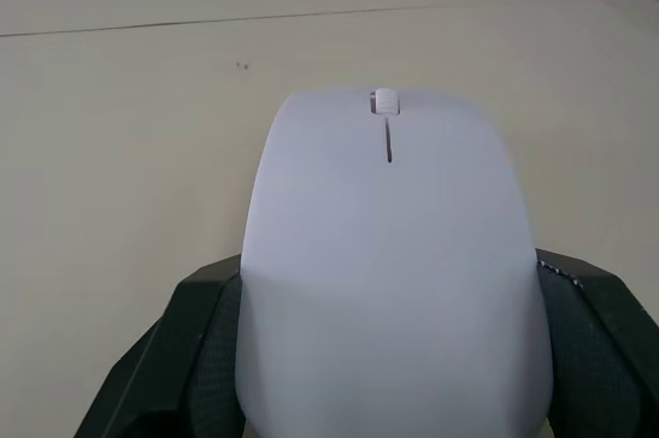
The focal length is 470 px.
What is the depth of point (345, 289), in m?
0.082
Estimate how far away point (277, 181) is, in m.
0.099
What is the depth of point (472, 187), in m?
0.097
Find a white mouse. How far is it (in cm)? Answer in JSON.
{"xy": [393, 345], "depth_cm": 7.7}
